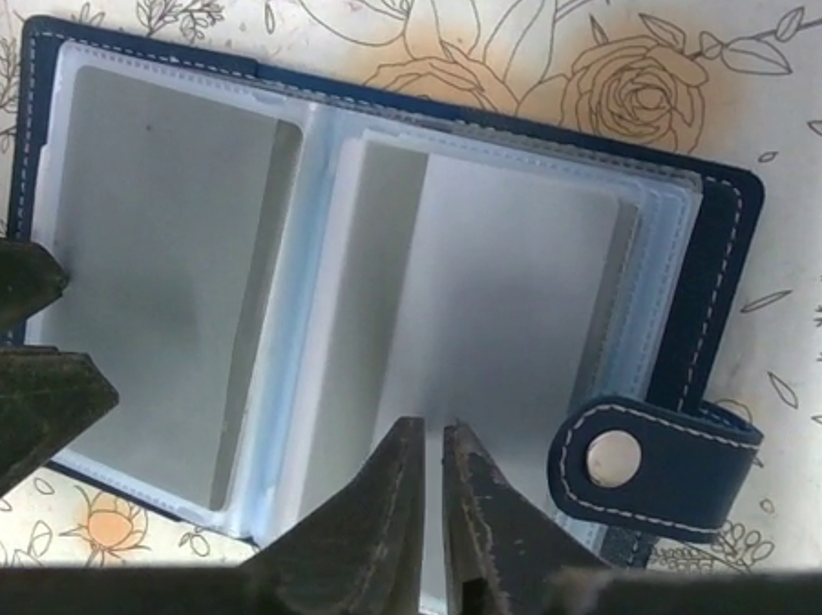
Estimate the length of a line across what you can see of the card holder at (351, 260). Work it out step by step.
True size ≈ 13.8 cm
Edge pixels: (59, 261), (701, 396)
Size in the image = √((701 - 59)² + (396 - 261)²) = 656 px
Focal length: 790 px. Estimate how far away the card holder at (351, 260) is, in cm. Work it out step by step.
Distance from the camera = focal length · true size / size in the image = 790 · 13.8 / 656 = 16.6 cm
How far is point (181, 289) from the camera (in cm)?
16.6
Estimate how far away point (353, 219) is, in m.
0.153
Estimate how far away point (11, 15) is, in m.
0.180
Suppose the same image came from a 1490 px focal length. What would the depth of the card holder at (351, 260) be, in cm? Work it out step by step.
Distance from the camera = focal length · true size / size in the image = 1490 · 13.8 / 656 = 31.3 cm
